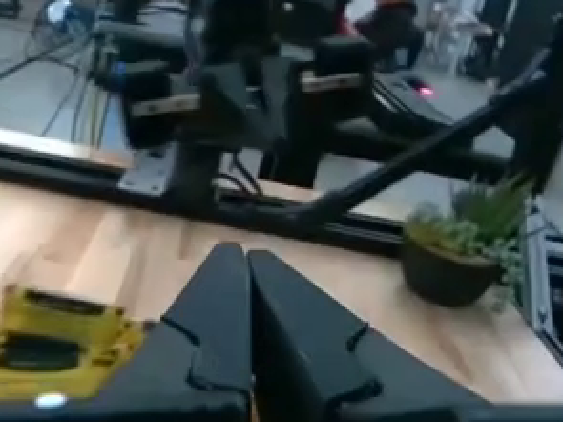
- The surface at 291,350 vs the surface at 18,398, which is nearer the lens?
- the surface at 291,350
- The surface at 214,337 vs the surface at 500,319, which is nearer the lens?
- the surface at 214,337
- The surface at 455,0 vs the surface at 294,419, which is nearer the lens?
- the surface at 294,419
- Please report the distance between the lens and the surface at 417,138. Round it. Write numbers in words.
- one hundred four centimetres
- Tell me how far it is between the surface at 214,337 and the surface at 455,0. Round it. Write numbers in words.
- four hundred seventeen centimetres
